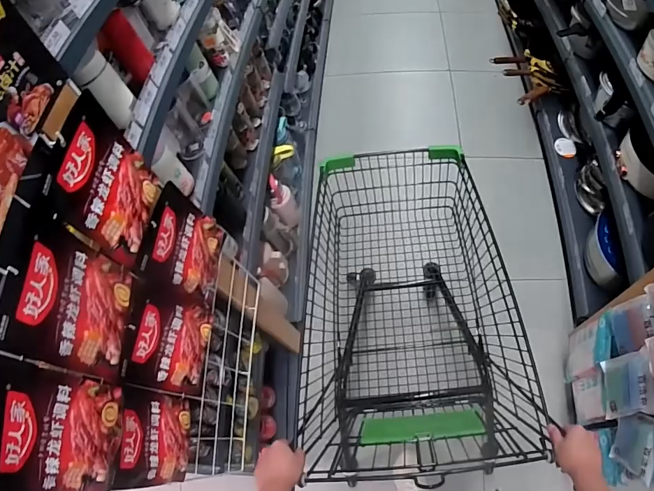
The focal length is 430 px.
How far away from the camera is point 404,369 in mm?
1147

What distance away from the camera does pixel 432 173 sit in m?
1.102

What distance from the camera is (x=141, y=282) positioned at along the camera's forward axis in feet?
2.062

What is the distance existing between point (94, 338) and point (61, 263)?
0.348 feet

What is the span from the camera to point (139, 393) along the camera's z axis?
0.618 meters

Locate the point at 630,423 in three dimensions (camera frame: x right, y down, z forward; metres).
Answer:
(0.725, 0.409, 0.783)

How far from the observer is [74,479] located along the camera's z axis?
1.377 ft

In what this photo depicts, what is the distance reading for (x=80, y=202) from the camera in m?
0.490

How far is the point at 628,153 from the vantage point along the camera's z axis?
1.113 meters

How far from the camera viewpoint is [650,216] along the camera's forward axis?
1.081 metres

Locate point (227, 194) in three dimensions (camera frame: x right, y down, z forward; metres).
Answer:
(-0.284, -0.149, 1.203)

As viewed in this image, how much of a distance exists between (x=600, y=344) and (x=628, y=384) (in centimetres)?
24.7

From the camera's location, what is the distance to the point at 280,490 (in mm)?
550

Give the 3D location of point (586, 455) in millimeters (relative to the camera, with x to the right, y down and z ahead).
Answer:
(393, 313, 515)
